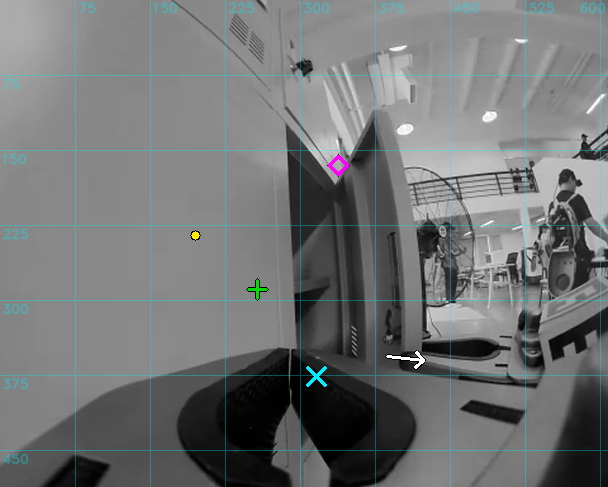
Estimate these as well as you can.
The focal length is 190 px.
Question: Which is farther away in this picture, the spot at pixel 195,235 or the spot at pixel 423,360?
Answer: the spot at pixel 423,360

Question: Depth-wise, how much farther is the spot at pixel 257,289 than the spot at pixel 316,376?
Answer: roughly 2.5 in

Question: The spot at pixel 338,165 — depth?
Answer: roughly 19.0 in

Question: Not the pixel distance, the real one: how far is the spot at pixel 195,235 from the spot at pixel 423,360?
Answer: roughly 8.2 in

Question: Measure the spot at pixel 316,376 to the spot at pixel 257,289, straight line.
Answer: roughly 3.2 in

